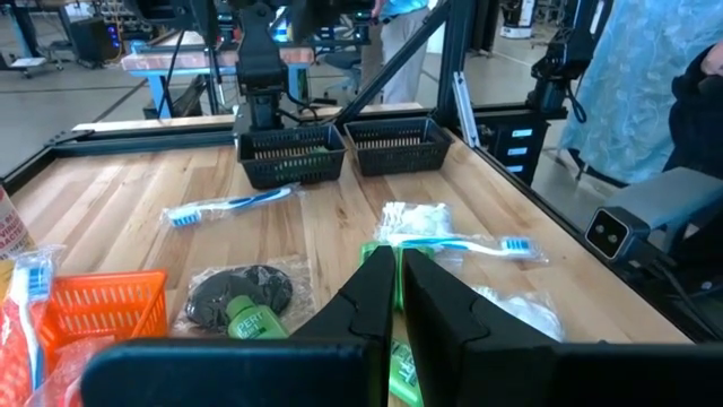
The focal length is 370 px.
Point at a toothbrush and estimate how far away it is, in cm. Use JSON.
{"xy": [184, 215], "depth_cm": 45.9}
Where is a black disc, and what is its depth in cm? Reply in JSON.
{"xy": [260, 282], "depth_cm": 35.8}
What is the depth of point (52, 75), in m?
4.377
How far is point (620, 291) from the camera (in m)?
0.360
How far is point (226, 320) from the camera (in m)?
0.319
